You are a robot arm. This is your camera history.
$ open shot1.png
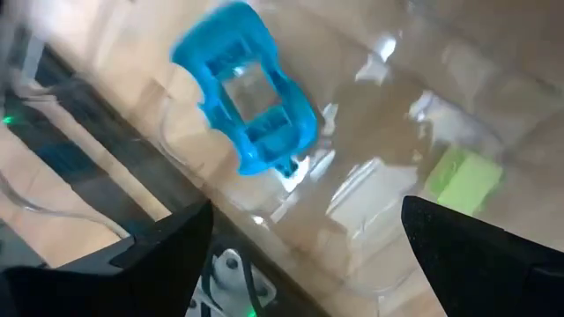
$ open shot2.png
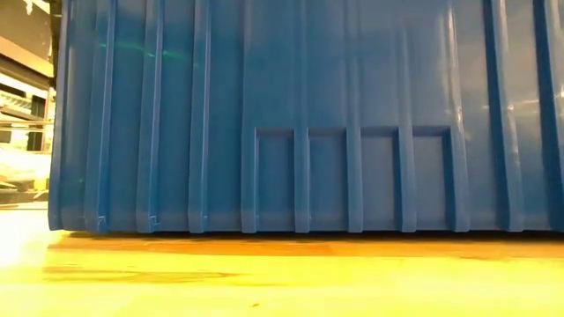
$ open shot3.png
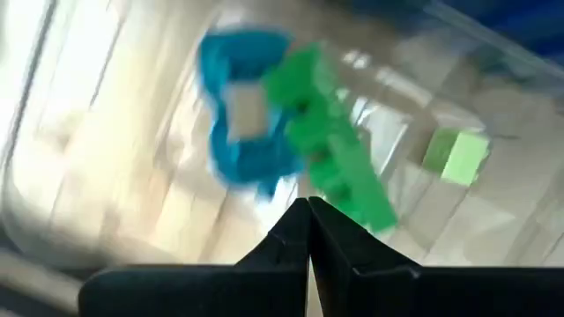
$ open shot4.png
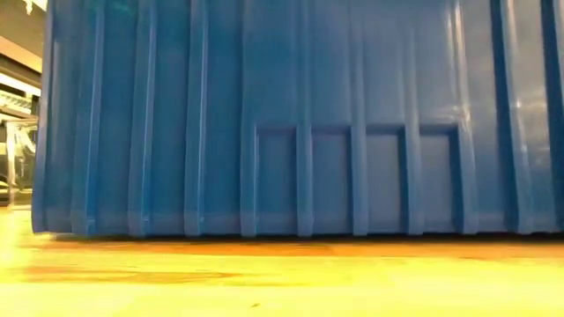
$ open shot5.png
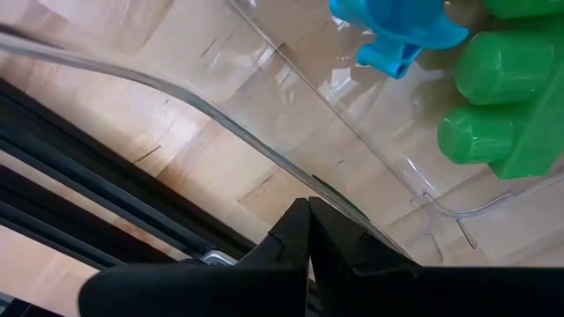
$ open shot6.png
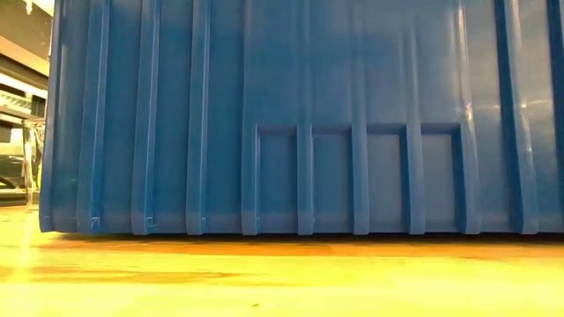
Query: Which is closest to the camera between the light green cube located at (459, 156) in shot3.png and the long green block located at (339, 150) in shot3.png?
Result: long green block
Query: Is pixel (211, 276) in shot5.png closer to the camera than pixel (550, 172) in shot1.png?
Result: Yes
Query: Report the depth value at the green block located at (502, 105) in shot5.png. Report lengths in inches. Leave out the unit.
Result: 4.6
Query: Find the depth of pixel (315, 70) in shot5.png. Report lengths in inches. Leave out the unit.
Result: 5.2
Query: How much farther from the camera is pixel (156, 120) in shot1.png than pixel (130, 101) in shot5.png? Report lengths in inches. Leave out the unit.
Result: 3.6
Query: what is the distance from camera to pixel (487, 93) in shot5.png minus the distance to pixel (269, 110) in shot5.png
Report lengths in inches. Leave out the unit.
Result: -1.3
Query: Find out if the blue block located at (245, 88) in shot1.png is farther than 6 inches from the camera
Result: Yes
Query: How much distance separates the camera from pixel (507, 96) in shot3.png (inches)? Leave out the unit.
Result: 7.9
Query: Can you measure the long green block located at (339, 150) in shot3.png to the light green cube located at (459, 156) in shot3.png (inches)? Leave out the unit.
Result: 3.7
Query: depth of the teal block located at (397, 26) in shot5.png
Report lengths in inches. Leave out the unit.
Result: 3.7
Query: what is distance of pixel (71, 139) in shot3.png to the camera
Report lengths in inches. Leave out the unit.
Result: 8.7
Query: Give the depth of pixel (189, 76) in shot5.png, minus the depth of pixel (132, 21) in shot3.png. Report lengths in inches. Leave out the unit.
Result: -2.9
